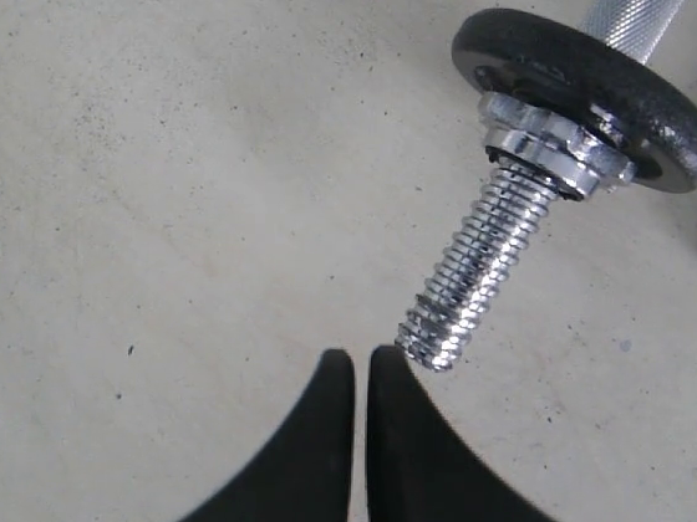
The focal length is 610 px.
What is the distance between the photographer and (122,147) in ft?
0.97

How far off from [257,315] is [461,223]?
0.331 ft

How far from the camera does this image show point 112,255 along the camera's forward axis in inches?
11.76

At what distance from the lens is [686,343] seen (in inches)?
9.39

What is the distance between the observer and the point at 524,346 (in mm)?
253

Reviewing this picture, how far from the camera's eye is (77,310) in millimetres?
304

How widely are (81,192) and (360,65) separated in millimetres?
149

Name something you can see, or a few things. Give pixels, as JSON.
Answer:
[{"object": "chrome star nut", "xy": [550, 148]}]

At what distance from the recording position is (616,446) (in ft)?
0.81

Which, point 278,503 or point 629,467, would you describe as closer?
point 278,503

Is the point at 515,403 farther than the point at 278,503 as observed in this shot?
Yes

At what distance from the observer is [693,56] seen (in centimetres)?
23.6

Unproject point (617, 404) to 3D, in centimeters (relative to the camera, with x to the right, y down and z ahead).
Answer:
(10.6, 5.7, 24.5)

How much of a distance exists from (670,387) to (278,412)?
0.16 meters

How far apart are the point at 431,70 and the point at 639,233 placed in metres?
0.11

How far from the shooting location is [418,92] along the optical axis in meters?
0.26

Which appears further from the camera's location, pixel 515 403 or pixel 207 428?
pixel 207 428

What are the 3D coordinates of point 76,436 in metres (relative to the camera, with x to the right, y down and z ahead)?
(-0.130, 0.084, 0.305)
